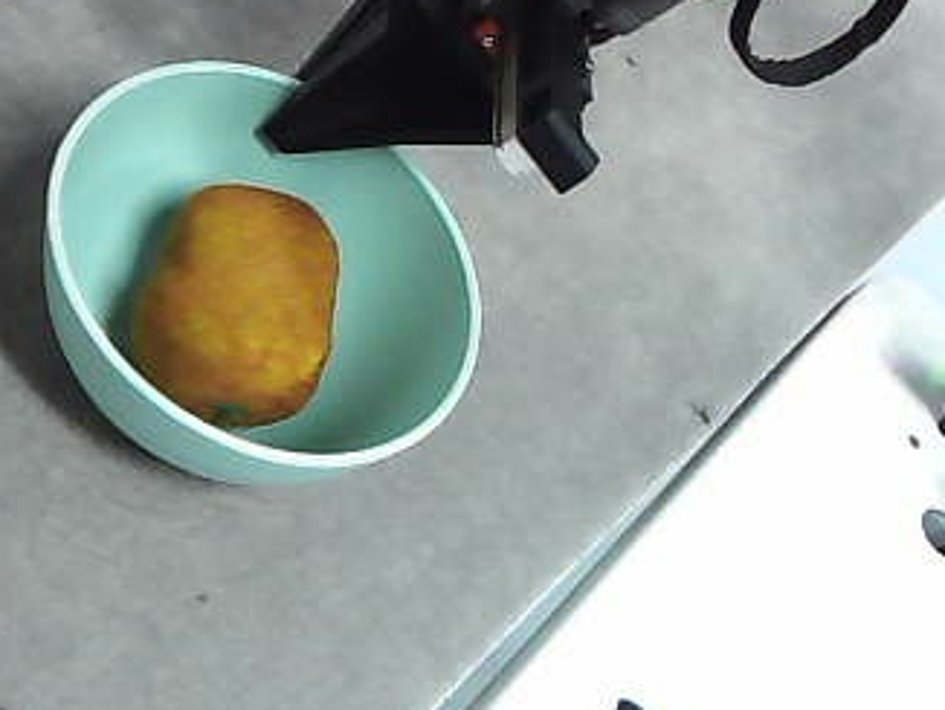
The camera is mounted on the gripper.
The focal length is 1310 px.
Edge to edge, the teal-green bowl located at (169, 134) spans 11.7 centimetres.
